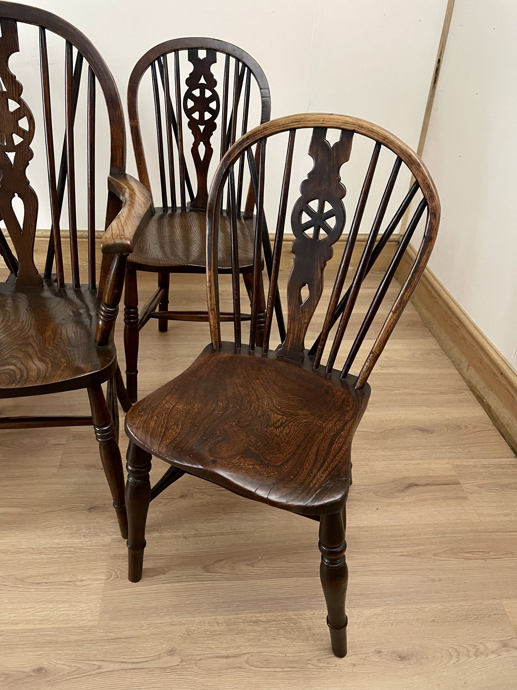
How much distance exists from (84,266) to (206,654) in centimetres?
166

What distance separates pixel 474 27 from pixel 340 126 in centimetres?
122

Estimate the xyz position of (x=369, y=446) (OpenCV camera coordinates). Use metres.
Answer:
(0.33, 0.30, 1.54)

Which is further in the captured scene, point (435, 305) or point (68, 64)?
point (435, 305)

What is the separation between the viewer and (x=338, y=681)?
3.32 feet

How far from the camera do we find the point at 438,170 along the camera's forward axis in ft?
6.77

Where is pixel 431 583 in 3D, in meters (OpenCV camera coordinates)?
(0.39, 0.54, 1.19)

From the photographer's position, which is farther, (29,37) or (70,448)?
(29,37)

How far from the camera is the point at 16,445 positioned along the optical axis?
1.47 metres

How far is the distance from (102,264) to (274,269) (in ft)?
1.20

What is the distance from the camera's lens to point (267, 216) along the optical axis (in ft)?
7.46

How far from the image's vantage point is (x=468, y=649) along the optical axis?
107 centimetres

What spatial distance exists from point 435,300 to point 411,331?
0.50 ft

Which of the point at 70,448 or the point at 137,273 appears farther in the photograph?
the point at 137,273

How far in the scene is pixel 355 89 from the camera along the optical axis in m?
2.04

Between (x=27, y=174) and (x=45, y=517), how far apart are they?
137cm

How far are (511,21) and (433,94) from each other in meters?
0.48

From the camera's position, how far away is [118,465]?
3.75ft

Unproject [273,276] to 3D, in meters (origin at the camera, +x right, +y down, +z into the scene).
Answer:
(0.03, -0.14, 1.10)

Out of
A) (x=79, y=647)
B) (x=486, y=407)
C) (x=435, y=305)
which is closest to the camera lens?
(x=79, y=647)

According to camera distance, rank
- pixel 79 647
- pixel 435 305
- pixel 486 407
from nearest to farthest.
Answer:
pixel 79 647 → pixel 486 407 → pixel 435 305

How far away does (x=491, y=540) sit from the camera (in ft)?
4.23

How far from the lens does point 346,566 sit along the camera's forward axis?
92 cm
